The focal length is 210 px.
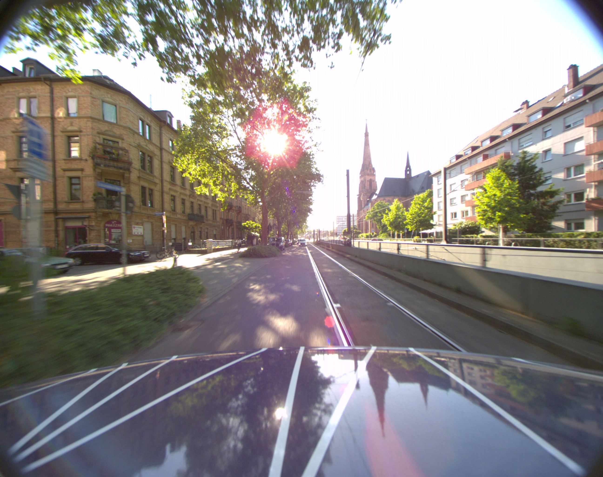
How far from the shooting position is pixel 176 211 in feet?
87.4

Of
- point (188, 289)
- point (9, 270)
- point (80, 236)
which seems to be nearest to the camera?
point (9, 270)

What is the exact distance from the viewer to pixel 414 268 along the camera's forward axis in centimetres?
689

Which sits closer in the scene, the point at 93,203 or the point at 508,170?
the point at 93,203

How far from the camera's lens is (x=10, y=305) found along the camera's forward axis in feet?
8.20

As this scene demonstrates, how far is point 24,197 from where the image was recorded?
2426 mm

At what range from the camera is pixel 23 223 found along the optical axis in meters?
2.39

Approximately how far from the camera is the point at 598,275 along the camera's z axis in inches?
326

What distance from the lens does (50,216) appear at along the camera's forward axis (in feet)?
59.1

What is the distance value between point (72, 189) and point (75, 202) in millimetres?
1492

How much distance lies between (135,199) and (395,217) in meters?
45.9

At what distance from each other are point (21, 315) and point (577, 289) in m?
16.5

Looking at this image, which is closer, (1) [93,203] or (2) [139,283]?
(2) [139,283]

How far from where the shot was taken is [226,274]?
33.1 feet

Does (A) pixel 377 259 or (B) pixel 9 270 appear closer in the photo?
(B) pixel 9 270

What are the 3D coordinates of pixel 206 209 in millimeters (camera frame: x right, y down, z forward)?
(-16245, -5274, 35598)

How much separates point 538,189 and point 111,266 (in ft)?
150

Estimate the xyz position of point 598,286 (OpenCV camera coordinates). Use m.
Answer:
(11.59, 1.78, 8.31)

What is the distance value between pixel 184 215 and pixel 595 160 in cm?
4681

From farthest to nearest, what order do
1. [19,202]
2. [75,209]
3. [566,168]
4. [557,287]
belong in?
[566,168]
[75,209]
[557,287]
[19,202]

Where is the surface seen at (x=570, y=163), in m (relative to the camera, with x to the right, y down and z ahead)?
(30.28, -8.70, 23.98)

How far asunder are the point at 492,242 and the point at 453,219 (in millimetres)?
17072

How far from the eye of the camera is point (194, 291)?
539 centimetres
